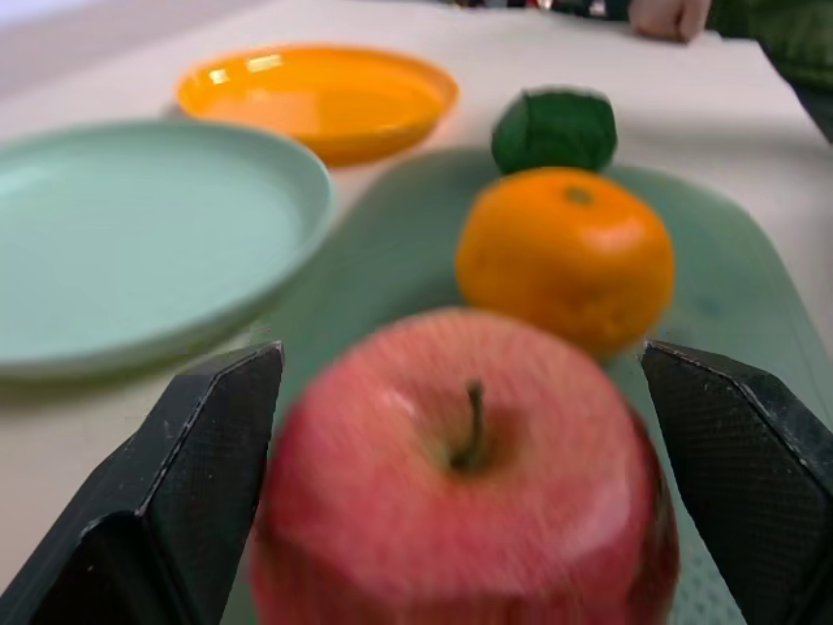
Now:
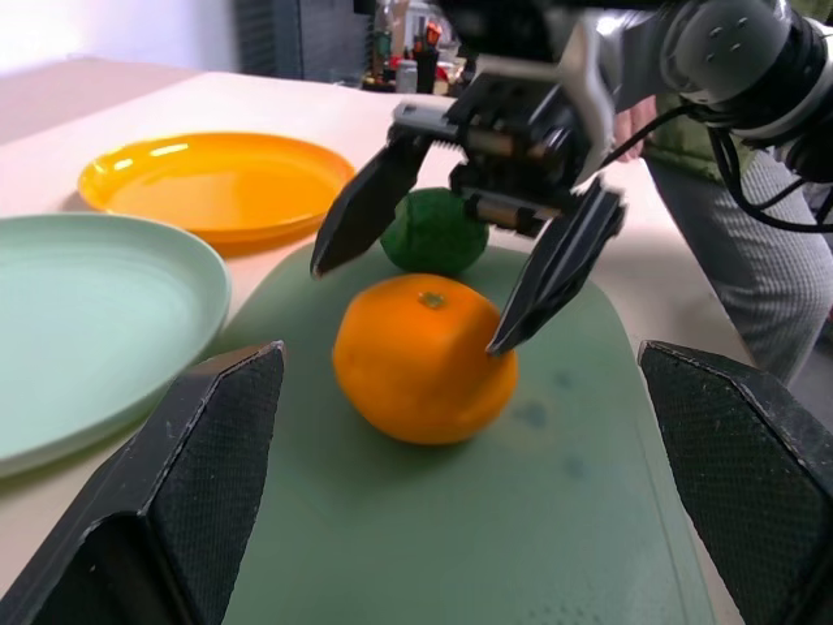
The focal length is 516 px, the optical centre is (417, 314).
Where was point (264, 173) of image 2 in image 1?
[362, 87]
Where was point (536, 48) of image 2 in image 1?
out of view
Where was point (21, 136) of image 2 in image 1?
[123, 53]
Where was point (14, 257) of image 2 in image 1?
[119, 162]
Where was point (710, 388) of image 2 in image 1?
on the gripper
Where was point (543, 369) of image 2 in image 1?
[687, 295]
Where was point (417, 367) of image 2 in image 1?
[560, 272]
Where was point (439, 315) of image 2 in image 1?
[588, 213]
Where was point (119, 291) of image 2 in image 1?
[219, 197]
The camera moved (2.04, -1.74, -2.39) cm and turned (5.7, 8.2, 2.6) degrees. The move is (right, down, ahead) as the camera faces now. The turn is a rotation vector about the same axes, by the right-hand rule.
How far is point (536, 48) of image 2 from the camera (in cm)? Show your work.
Same point in image 1: out of view, so can't triangulate
Depth by eye ≈ 17.3 cm
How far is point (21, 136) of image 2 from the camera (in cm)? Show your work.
Same point in image 1: (123, 53)
Lens distortion: too large to triangulate
Depth by eye ≈ 48.2 cm
